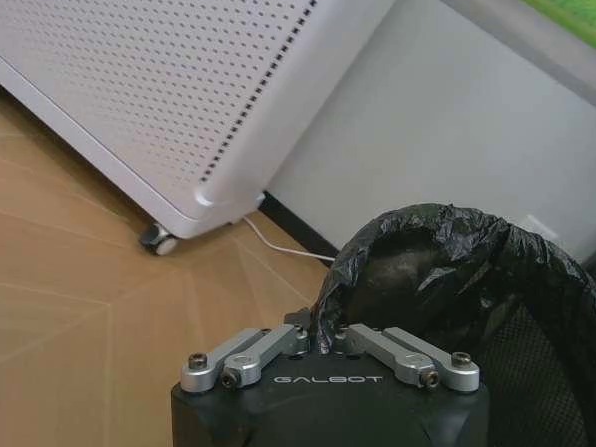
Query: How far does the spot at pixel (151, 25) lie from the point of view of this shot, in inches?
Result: I'd say 24.2 in.
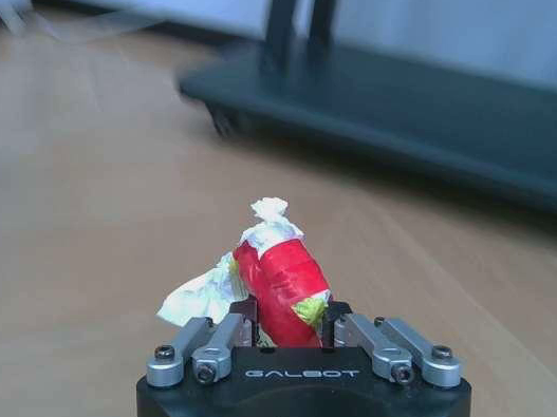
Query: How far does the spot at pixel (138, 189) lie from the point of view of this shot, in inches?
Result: I'd say 18.1 in.
